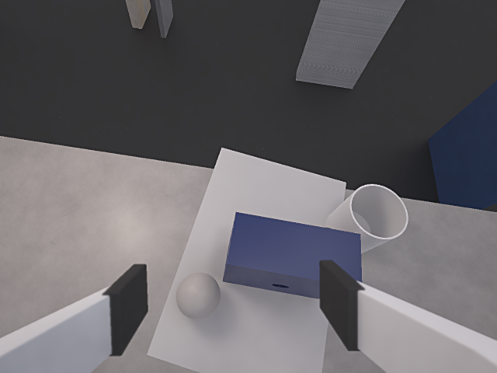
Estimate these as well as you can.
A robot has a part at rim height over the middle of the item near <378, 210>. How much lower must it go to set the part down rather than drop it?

11 cm

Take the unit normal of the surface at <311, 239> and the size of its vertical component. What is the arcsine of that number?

90 deg

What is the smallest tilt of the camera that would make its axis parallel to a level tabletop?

64 deg

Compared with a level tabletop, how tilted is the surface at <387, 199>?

90 deg

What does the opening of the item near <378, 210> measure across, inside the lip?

9 cm

